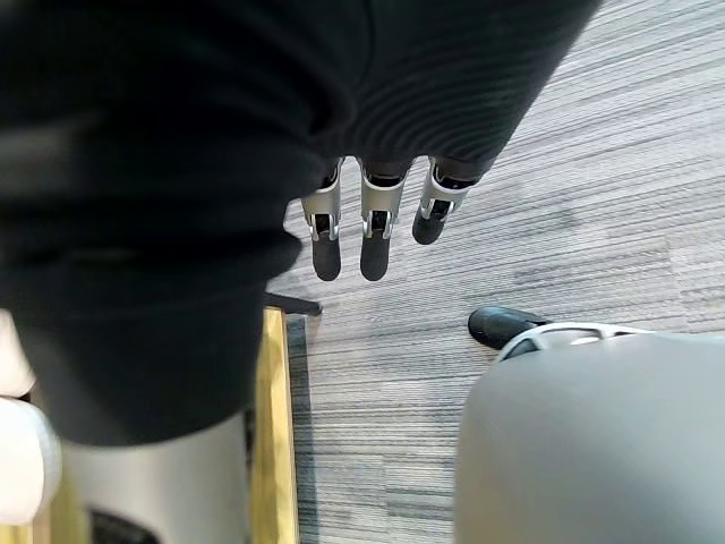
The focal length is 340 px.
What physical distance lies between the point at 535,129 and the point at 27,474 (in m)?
0.701

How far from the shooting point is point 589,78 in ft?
1.682

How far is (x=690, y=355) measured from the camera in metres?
0.131

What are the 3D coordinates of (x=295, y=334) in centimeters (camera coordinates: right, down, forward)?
(-11.6, 10.0, 69.0)

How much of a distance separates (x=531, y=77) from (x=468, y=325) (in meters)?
0.515

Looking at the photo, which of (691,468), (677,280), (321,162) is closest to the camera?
(321,162)

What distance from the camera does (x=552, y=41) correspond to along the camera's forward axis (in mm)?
56

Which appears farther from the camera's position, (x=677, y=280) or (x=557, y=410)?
(x=677, y=280)

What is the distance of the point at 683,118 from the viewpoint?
1.498ft

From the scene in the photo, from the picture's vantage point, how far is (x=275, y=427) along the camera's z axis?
1.871 feet

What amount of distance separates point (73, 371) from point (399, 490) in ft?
2.068

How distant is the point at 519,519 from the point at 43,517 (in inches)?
12.04

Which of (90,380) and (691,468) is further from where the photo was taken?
(691,468)

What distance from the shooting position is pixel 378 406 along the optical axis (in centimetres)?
60.2

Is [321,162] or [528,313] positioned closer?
[321,162]

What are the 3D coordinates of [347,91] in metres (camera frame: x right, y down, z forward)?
(-0.001, -0.031, 0.055)

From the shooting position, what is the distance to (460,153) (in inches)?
3.59

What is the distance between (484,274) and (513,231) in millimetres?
80

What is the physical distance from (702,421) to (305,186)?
5.24 inches

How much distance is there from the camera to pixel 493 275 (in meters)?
0.542

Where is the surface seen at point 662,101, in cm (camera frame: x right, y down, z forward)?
(43.4, -25.7, 47.0)

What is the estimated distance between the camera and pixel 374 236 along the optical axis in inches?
6.64

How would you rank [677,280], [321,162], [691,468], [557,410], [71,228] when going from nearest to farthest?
[71,228] < [321,162] < [691,468] < [557,410] < [677,280]
